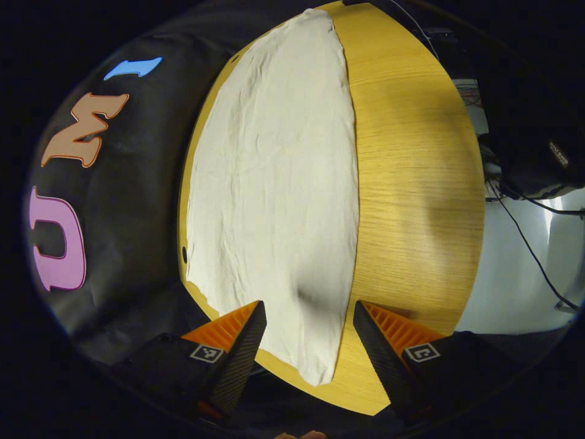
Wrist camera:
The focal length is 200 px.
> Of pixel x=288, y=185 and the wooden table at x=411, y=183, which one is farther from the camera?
pixel x=288, y=185
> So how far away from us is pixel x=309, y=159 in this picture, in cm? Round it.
16
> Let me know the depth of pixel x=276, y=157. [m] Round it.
0.19
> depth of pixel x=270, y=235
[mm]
200
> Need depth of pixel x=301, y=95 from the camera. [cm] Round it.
17
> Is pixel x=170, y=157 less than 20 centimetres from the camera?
No.
